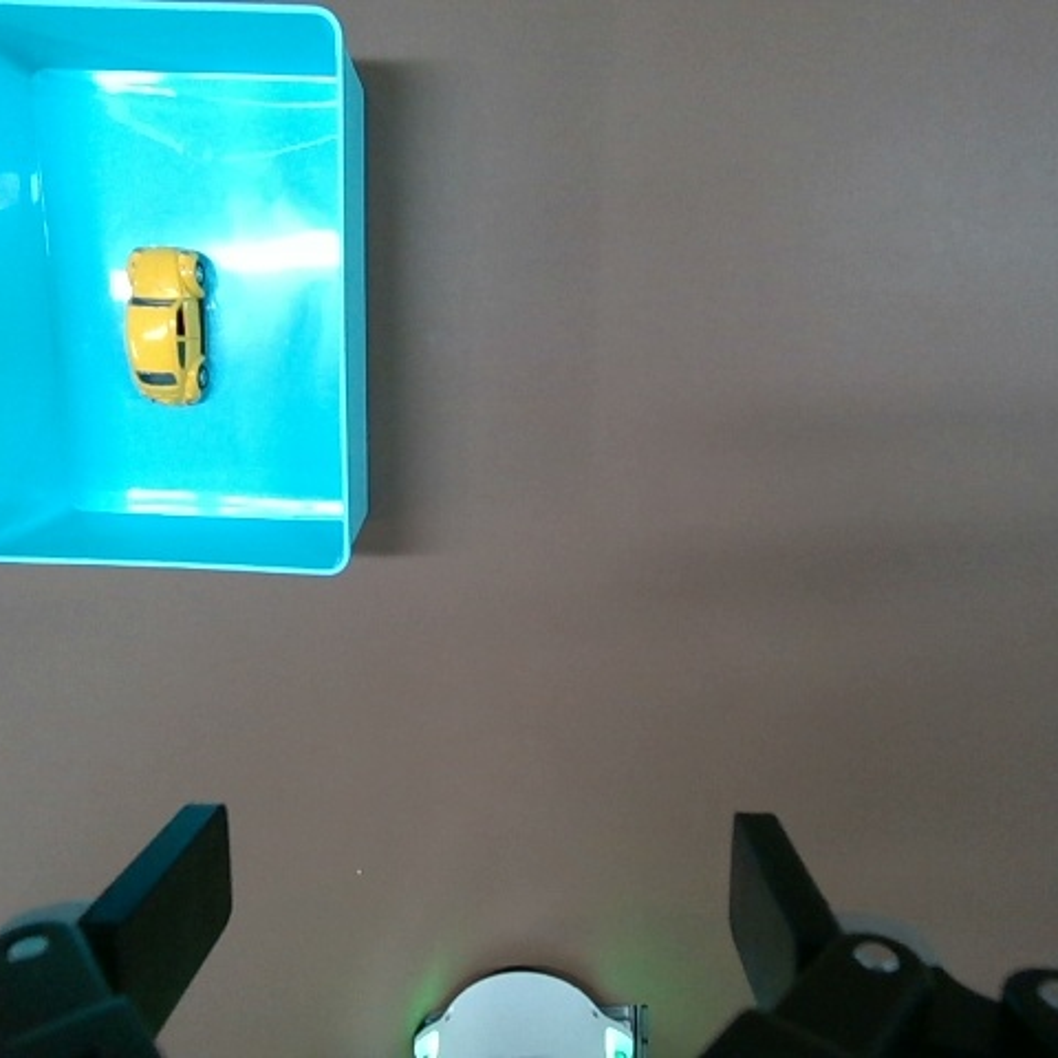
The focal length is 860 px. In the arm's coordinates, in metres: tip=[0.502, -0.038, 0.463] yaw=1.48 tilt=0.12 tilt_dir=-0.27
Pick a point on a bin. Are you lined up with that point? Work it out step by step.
Bin: at (353, 287)
Where the gripper would land: (535, 491)
Offset right in the image ≈ -0.110 m
Offset up in the image ≈ 0.141 m
Image right, in the arm's axes = (cos(yaw), sin(yaw)) = (cos(1.48), sin(1.48)) = (0.091, 0.996)
Image up, in the arm's axes = (-sin(yaw), cos(yaw)) = (-0.996, 0.091)
Move = offset right × image right + offset up × image up = -0.110 × (0.091, 0.996) + 0.141 × (-0.996, 0.091) = (-0.150, -0.097) m
New position = tip + move = (0.502, -0.038) + (-0.150, -0.097) = (0.352, -0.135) m
Length of the move = √((-0.150)² + (-0.097)²) = 0.179 m
Lined up (within 0.02 m)? 0.179 ≥ 0.02, so no
